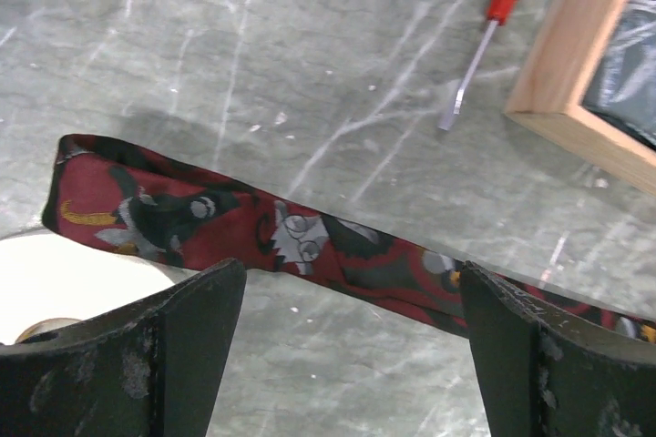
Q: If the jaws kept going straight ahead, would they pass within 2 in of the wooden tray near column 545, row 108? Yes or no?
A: No.
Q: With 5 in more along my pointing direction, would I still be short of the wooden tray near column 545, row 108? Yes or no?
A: No.
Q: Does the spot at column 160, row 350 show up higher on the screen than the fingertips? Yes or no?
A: No.
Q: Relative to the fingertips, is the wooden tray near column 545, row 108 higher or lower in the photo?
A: Higher.
